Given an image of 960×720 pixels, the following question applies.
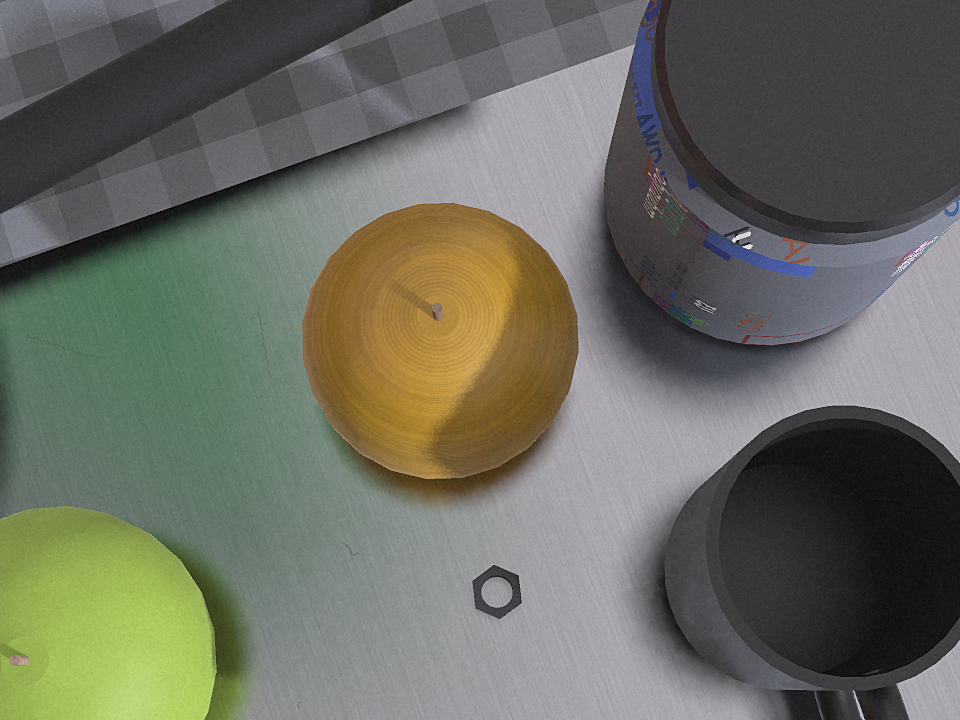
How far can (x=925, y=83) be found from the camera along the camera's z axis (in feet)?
1.37

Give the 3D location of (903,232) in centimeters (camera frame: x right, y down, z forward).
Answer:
(9.6, -2.9, 42.5)

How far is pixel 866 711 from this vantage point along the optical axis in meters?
0.44

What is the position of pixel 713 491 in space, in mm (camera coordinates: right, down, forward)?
(54, 31, 437)

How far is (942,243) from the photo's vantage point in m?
0.54

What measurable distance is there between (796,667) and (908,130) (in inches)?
4.83

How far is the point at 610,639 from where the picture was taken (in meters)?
0.52

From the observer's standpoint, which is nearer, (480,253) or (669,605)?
(480,253)

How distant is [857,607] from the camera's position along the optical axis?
1.701 ft

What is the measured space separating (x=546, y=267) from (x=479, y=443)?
0.05 metres

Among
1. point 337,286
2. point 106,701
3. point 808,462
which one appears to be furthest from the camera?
point 808,462

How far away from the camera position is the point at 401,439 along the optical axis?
0.48 meters

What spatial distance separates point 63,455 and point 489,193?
14.2 centimetres

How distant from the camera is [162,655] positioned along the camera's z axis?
459mm

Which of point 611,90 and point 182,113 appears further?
point 611,90

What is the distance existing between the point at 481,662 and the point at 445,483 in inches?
1.99

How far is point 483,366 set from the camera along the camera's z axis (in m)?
0.47
